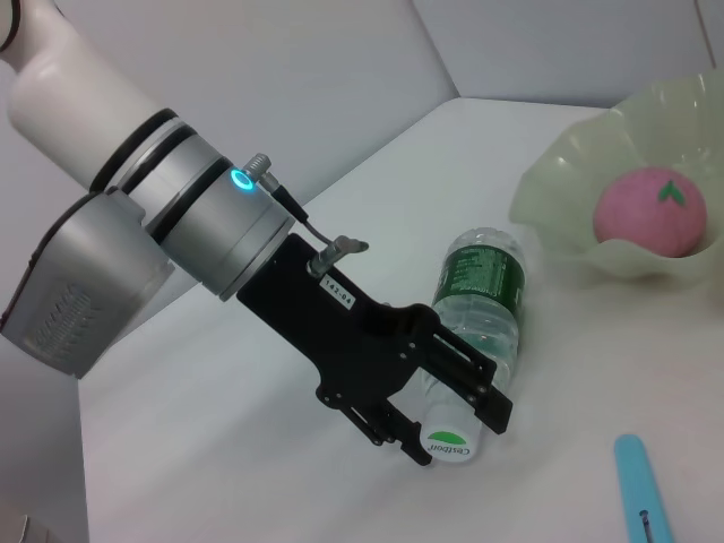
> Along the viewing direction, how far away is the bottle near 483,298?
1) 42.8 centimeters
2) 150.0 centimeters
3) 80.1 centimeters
1
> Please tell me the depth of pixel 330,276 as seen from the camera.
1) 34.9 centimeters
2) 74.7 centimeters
1
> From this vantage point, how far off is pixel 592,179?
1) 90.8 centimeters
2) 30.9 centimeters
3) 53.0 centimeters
3
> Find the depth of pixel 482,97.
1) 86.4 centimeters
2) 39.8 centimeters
1
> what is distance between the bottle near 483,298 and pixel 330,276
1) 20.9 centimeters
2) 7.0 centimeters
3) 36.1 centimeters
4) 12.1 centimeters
4
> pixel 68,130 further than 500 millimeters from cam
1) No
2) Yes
1
